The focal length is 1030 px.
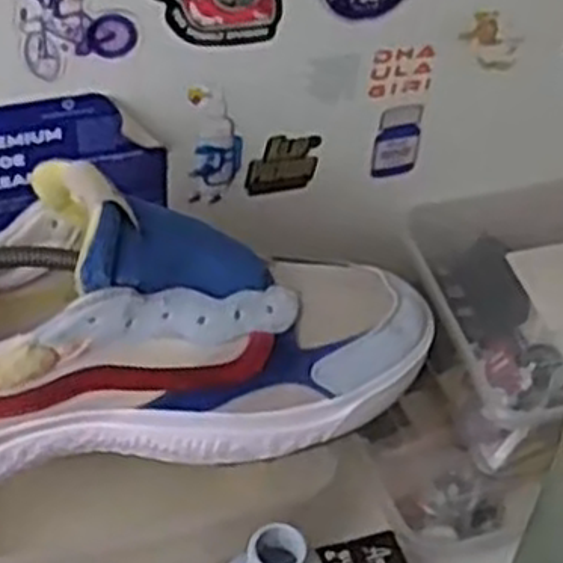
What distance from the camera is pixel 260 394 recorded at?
18.48 inches

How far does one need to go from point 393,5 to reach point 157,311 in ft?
0.650

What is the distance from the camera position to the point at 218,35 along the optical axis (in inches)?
19.49

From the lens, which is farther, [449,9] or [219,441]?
[449,9]

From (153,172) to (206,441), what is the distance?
0.486ft

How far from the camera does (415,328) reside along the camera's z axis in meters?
0.502

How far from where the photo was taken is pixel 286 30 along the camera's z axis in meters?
0.507

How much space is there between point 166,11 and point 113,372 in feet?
0.538

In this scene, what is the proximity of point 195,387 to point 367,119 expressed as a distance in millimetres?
189

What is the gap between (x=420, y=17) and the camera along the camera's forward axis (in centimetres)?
52.7

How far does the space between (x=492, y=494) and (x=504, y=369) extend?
0.075 meters

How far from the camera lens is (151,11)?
0.475 m

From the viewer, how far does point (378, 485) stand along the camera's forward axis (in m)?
0.579

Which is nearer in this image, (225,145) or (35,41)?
(35,41)

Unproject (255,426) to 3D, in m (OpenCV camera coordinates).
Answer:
(-0.012, 0.067, 0.473)

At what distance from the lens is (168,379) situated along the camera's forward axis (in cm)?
44.9

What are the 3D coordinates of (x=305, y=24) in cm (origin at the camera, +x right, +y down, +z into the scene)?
(1.1, -12.0, 50.8)

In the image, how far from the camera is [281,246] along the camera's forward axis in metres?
0.596

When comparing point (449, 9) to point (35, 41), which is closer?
point (35, 41)

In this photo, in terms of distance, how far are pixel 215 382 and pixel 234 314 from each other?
33 millimetres

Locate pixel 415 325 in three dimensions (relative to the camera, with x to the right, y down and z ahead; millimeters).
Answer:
(65, 22, 503)
